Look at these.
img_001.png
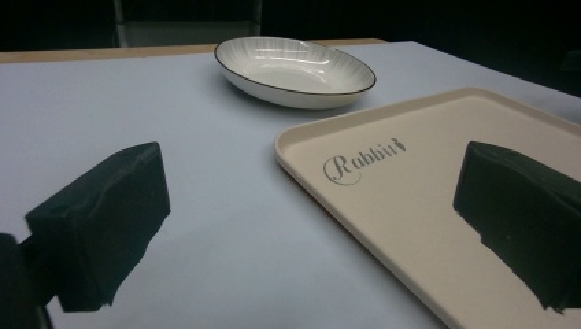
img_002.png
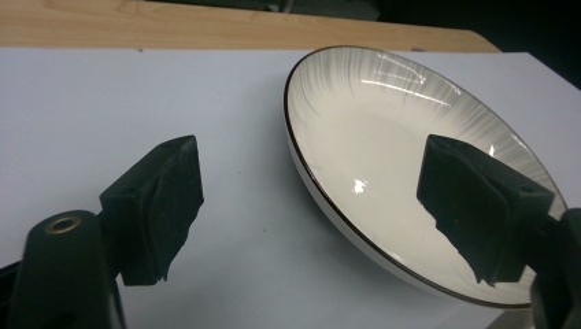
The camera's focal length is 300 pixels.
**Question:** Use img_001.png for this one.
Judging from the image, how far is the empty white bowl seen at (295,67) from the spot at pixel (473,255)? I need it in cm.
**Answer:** 31

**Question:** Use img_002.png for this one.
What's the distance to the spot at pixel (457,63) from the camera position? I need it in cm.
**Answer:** 36

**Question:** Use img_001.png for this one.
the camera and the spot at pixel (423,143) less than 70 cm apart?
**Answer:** Yes.

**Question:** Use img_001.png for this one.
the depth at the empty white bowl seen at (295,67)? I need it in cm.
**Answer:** 40

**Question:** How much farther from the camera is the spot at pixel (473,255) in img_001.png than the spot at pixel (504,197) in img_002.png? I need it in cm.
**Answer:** 11

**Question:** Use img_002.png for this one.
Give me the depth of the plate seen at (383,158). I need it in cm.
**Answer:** 20

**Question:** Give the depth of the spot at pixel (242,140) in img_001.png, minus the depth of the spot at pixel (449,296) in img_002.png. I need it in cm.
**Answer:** 13

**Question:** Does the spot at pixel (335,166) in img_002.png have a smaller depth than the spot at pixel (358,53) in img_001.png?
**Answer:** Yes.

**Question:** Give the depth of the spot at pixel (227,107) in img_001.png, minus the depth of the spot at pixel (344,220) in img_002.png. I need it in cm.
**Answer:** 16

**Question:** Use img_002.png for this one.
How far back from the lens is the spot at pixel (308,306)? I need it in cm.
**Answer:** 12

